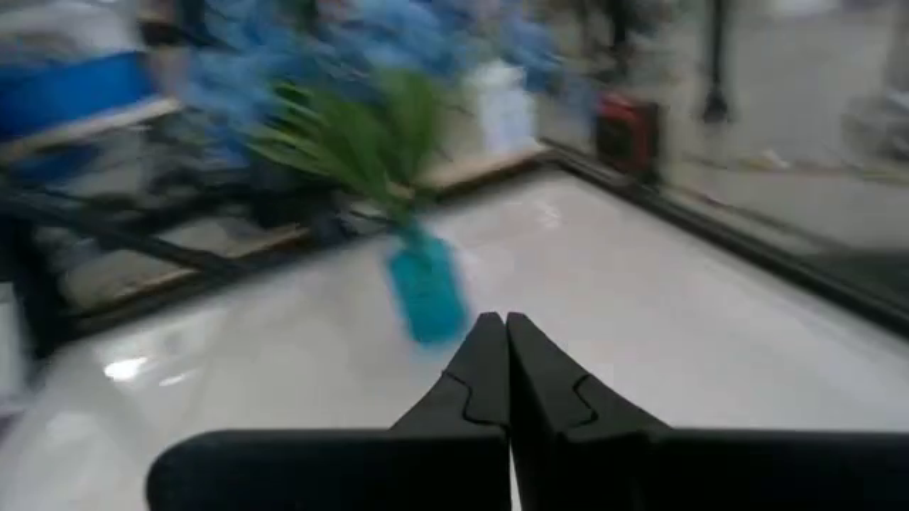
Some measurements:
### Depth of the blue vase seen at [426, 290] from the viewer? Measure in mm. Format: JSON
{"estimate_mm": 409}

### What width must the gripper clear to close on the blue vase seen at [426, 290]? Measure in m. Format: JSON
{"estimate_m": 0.061}

